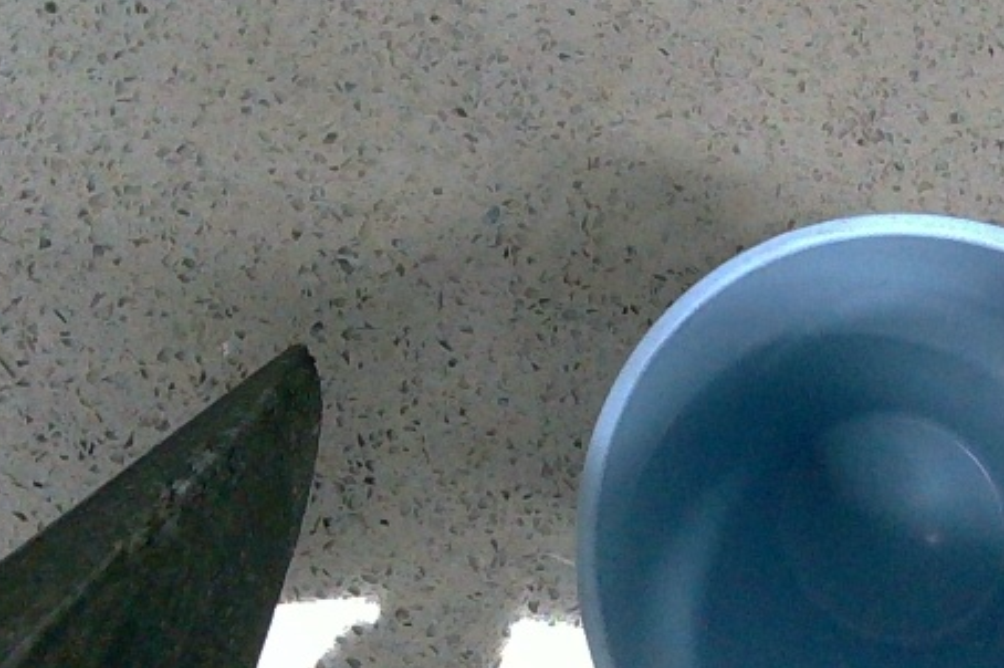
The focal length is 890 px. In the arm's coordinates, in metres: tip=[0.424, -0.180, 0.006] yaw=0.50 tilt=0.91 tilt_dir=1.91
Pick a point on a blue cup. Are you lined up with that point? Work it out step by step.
Blue cup: pixel (834, 536)
Going straight down, the gripper lands at: (652, 405)
Offset right in the image ≈ 0.052 m
Offset up in the image ≈ -0.014 m
Image right, in the arm's axes = (cos(yaw), sin(yaw)) = (cos(0.50), sin(0.50)) = (0.878, 0.479)
Image up, in the arm's axes = (-sin(yaw), cos(yaw)) = (-0.479, 0.878)
Move = offset right × image right + offset up × image up = 0.052 × (0.878, 0.479) + (-0.014) × (-0.479, 0.878) = (0.052, 0.013) m
New position = tip + move = (0.424, -0.180) + (0.052, 0.013) = (0.476, -0.167) m
Distance to move = √(0.052² + 0.013²) = 0.054 m
Lined up (within 0.02 m)? 0.054 ≥ 0.02, so no
